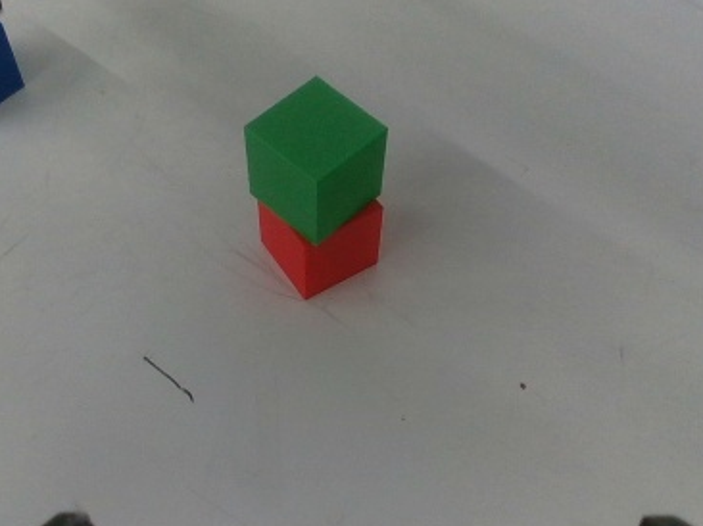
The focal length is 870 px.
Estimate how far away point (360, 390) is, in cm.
45.3
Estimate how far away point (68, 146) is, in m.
0.535
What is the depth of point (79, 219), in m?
0.507
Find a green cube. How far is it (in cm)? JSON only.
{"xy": [314, 141], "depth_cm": 40.8}
